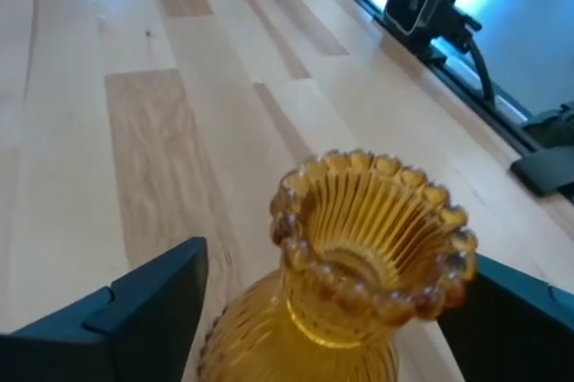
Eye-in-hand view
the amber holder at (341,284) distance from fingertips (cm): 4.6
